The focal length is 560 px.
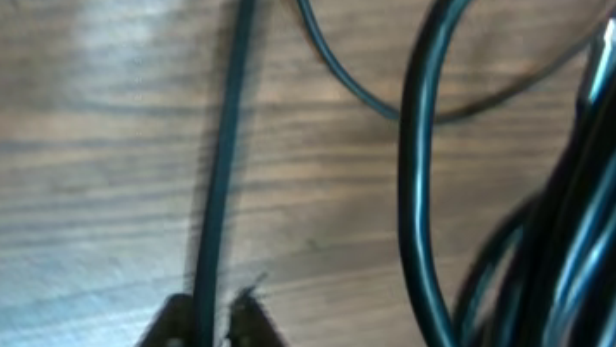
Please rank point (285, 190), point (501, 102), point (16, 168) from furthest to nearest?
1. point (501, 102)
2. point (285, 190)
3. point (16, 168)

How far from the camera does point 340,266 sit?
24.8cm

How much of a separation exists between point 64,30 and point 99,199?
61 millimetres

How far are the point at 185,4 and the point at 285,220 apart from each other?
94 millimetres

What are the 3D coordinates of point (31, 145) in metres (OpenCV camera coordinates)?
(-0.093, -0.009, 0.178)

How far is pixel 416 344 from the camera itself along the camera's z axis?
280 mm

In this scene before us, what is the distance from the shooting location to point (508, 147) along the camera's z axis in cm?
27.1

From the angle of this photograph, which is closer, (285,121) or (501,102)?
(285,121)

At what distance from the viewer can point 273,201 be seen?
0.740 ft

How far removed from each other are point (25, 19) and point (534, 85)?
21.7cm

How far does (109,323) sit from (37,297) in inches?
1.16

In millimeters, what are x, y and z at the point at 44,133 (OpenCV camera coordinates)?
(-89, -13, 179)

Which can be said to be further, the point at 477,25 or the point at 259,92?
the point at 477,25

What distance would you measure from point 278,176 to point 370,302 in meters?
0.077

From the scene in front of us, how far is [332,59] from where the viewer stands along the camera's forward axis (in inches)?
8.62

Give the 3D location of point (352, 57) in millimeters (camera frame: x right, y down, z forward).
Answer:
(17, -46, 223)

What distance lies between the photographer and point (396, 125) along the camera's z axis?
0.241 metres

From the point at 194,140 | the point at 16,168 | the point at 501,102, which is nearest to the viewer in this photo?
the point at 16,168

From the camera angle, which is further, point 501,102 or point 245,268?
point 501,102

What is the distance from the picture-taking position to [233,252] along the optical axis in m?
0.224

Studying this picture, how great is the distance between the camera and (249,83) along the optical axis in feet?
0.680

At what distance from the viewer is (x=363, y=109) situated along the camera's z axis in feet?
0.760

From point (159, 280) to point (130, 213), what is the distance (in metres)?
0.030
